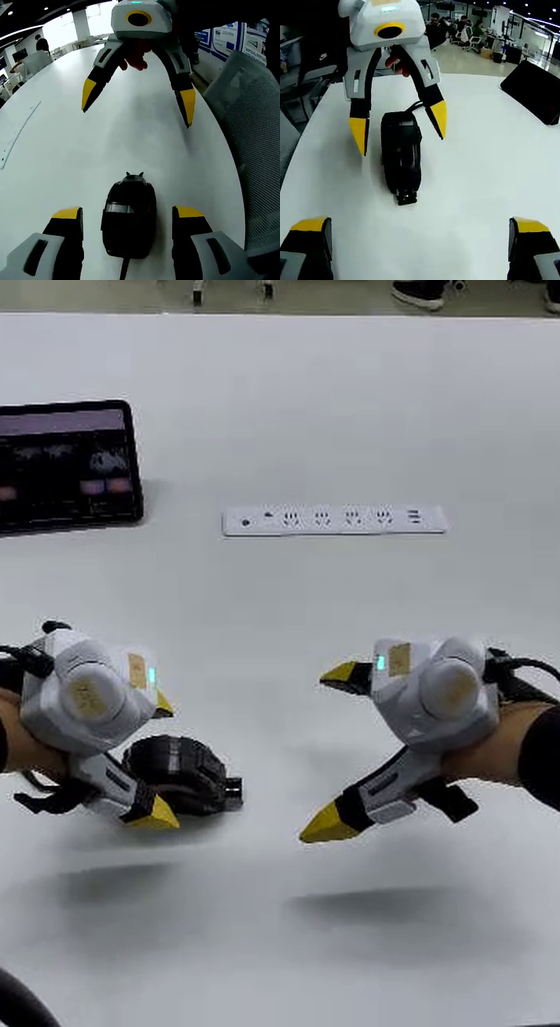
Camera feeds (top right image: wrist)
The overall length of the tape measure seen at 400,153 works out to 11.4 centimeters.
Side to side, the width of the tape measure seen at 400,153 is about 4.2 centimeters.
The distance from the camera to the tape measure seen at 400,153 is 17.8 centimeters.
